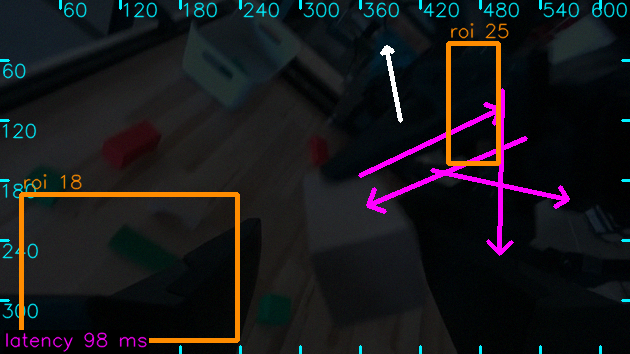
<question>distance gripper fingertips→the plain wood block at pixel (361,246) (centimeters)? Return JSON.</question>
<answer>{"estimate_cm": 2.1}</answer>
